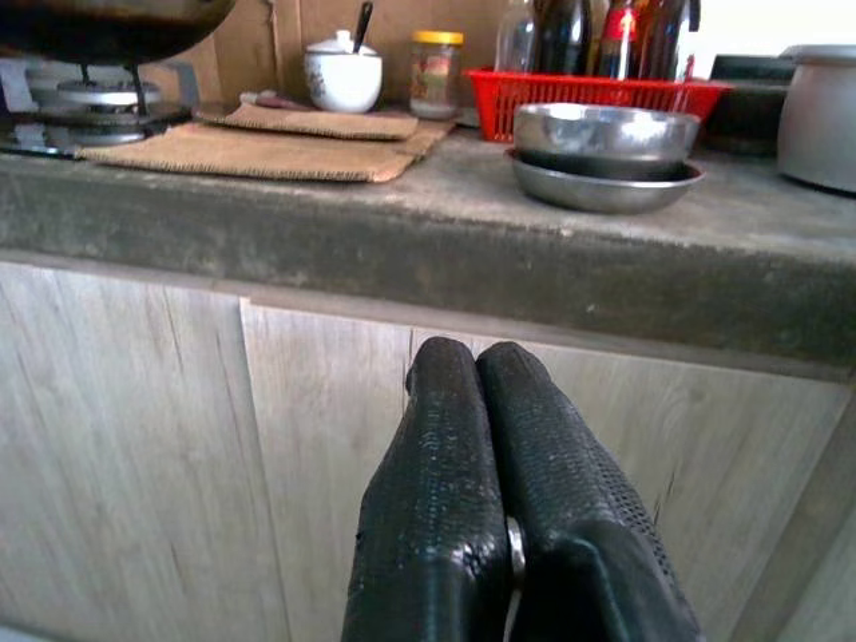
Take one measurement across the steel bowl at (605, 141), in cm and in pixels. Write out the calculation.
Actual size: about 13.5 cm
Endpoints: (513, 133), (690, 149)
Apparent size = sqrt((690 - 513)^2 + (149 - 133)^2) = 178 px
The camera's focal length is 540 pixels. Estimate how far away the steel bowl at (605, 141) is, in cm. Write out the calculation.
Distance = focal length * actual size / apparent size = 540 * 13.5 / 178 = 41.0 cm
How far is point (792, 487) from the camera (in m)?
0.428
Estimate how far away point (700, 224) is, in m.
0.405
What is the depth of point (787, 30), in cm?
75.9
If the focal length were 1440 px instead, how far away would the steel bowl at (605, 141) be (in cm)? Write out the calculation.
Distance = focal length * actual size / apparent size = 1440 * 13.5 / 178 = 109.2 cm
